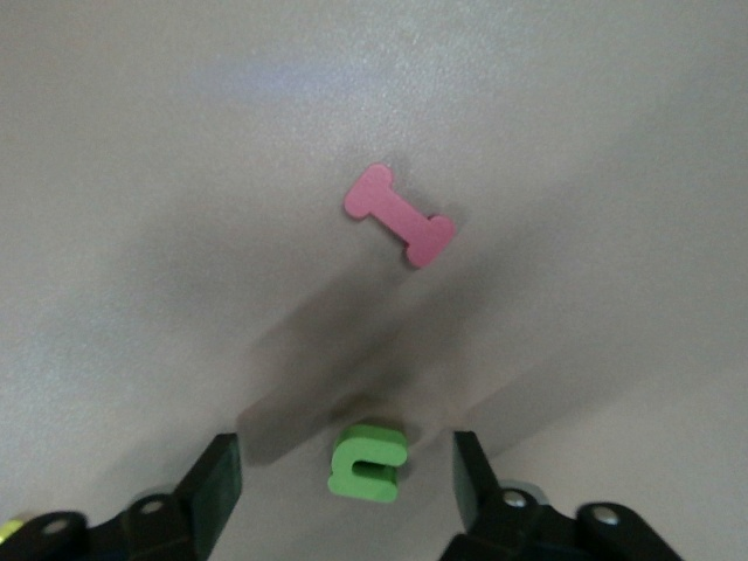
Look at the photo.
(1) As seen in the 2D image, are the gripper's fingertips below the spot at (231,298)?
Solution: yes
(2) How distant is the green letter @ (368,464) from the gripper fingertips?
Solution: roughly 11 millimetres
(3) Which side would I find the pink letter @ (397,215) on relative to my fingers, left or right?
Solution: right
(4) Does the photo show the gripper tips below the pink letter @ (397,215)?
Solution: yes
